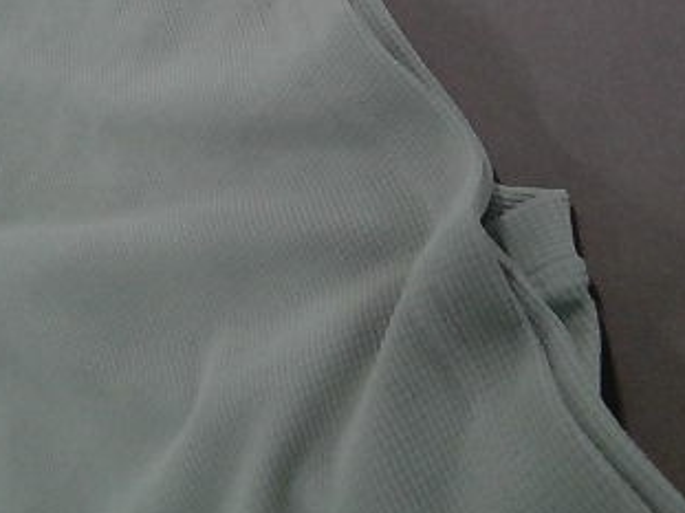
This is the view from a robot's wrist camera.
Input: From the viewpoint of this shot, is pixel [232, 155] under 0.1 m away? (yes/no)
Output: no
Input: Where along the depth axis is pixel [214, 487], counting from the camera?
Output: 0.284 m
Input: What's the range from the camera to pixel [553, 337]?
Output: 0.243 m
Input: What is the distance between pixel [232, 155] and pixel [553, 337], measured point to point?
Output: 0.121 m
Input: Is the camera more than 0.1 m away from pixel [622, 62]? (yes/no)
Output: yes
